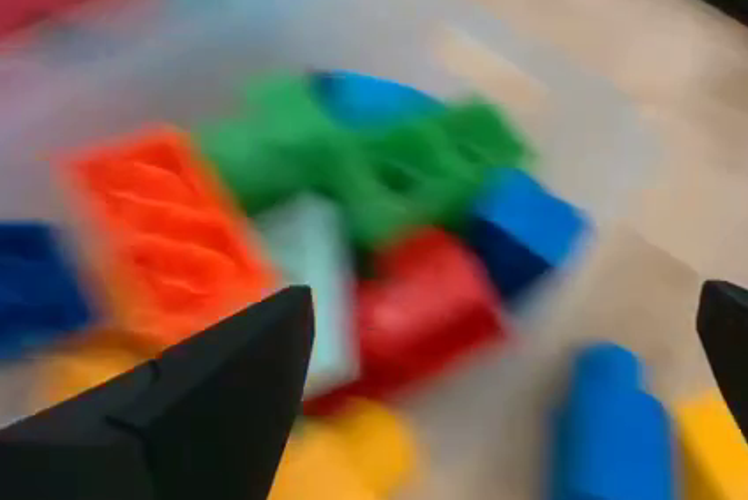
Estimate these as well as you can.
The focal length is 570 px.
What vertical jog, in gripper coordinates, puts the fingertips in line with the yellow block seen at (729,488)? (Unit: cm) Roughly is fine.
Down: 10 cm.

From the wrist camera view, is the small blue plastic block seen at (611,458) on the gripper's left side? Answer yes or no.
No.

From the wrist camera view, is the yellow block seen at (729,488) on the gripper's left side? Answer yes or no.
No.

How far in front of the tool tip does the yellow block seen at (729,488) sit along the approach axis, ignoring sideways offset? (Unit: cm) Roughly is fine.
About 5 cm.

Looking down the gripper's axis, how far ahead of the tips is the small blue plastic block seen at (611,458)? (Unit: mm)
About 47 mm.

